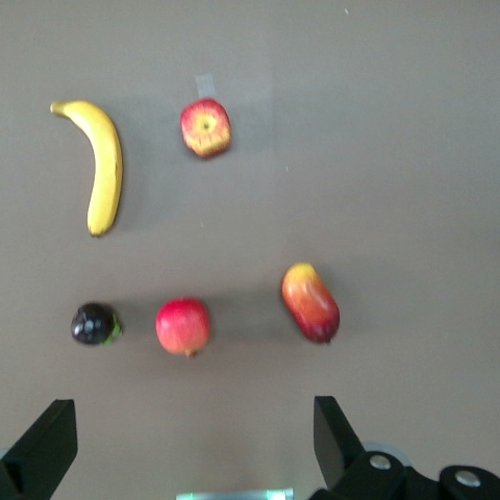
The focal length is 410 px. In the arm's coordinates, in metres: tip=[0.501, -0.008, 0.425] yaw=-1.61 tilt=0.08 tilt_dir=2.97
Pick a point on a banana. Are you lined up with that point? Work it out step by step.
Banana: pixel (99, 163)
Going straight down, the gripper lands at: (219, 246)
Gap right in the image ≈ -0.158 m
Gap up in the image ≈ 0.122 m
Image right, in the arm's axes = (cos(yaw), sin(yaw)) = (cos(-1.61), sin(-1.61)) = (-0.039, -0.999)
Image up, in the arm's axes = (-sin(yaw), cos(yaw)) = (0.999, -0.039)
Move = gap right * image right + gap up * image up = -0.158 * (-0.039, -0.999) + 0.122 * (0.999, -0.039) = (0.128, 0.153) m
New position = tip + move = (0.501, -0.008) + (0.128, 0.153) = (0.629, 0.145) m
Distance to move = sqrt(0.128^2 + 0.153^2) = 0.199 m
Lined up (within 0.02 m)? 0.199 >= 0.02, so no
